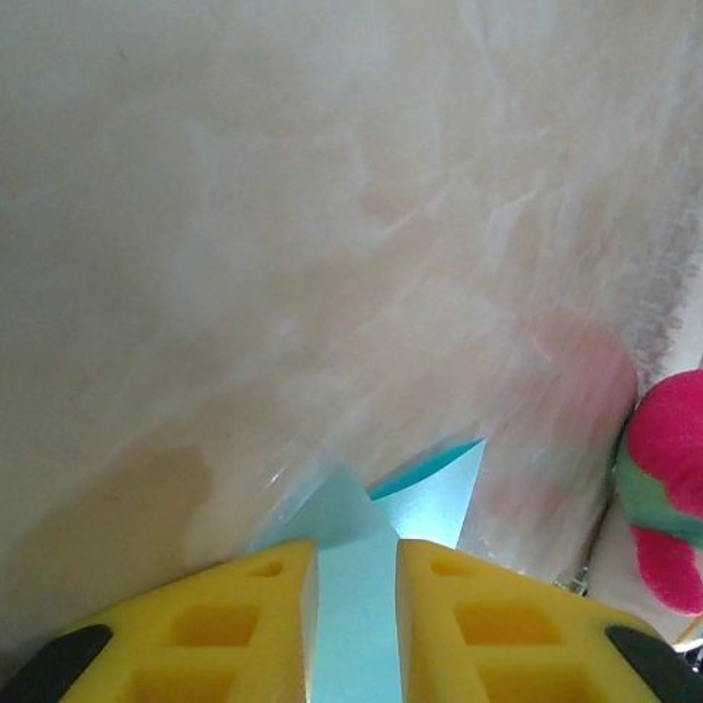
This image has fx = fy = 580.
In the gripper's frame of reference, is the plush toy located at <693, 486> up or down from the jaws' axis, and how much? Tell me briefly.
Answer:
Move the gripper 10.2 centimetres down.
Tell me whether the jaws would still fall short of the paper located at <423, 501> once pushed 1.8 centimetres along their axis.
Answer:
yep
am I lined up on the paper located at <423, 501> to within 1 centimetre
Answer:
nope
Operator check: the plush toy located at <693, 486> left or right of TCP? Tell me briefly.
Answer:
The plush toy located at <693, 486>? right.
